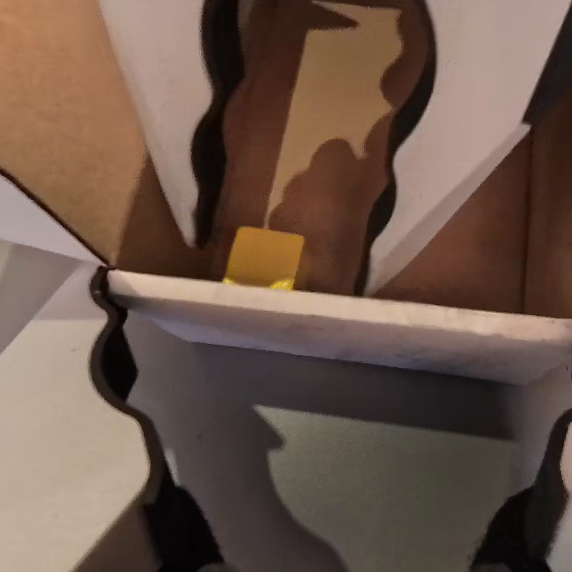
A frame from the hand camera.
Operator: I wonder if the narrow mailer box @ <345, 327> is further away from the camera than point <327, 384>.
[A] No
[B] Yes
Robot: A
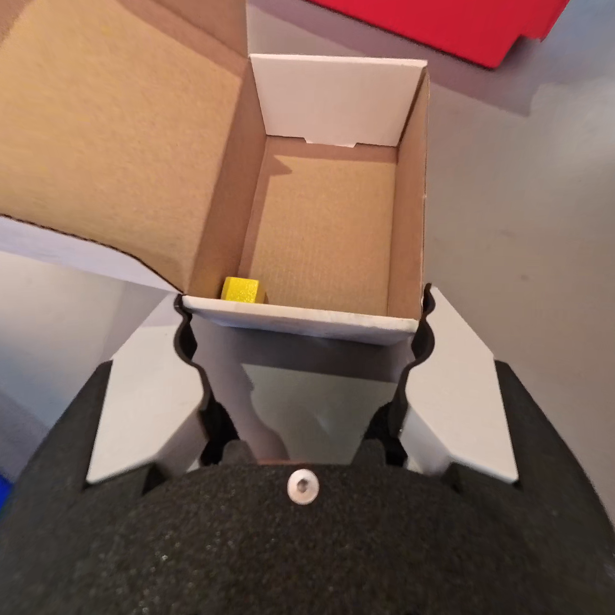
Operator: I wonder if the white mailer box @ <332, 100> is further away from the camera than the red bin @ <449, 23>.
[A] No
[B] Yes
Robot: A
